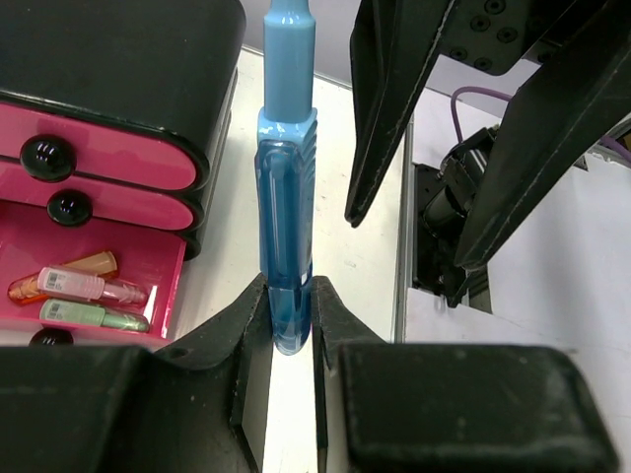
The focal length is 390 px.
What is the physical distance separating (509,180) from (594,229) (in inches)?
25.91

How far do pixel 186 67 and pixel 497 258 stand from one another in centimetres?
46.0

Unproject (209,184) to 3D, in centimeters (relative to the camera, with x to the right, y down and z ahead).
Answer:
(-8.4, -4.7, 33.0)

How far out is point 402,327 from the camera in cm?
43.1

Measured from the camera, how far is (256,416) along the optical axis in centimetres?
9.0

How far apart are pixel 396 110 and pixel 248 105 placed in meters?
0.468

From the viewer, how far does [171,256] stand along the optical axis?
37.8 centimetres

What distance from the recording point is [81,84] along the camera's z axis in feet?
0.786

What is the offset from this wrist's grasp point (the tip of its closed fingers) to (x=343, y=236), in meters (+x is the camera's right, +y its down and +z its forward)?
(0.048, -0.021, 0.322)

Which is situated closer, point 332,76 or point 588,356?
point 588,356

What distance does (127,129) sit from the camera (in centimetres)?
23.8

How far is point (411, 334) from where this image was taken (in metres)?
0.430

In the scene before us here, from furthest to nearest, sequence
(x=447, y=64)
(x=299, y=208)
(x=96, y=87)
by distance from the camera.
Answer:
(x=447, y=64), (x=96, y=87), (x=299, y=208)

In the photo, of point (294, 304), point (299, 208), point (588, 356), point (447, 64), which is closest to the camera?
point (299, 208)

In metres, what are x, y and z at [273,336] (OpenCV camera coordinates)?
(-0.011, 0.031, 0.125)

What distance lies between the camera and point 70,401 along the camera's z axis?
32 millimetres

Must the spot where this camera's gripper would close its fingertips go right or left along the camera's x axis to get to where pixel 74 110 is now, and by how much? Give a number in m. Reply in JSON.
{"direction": "left", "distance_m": 0.136}

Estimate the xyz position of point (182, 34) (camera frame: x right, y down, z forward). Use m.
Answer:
(-0.094, -0.155, 0.289)

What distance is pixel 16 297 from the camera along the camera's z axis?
12.64 inches

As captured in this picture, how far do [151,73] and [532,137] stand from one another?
242 millimetres

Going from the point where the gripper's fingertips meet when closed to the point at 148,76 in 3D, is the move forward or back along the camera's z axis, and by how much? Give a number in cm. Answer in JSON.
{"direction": "forward", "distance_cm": 10.9}

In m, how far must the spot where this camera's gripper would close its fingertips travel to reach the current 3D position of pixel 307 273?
0.037

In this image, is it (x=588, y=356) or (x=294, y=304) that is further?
(x=588, y=356)

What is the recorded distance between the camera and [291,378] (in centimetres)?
37.0

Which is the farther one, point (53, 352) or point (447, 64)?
point (447, 64)

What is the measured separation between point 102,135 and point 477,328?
43.6 cm

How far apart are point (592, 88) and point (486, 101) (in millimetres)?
672
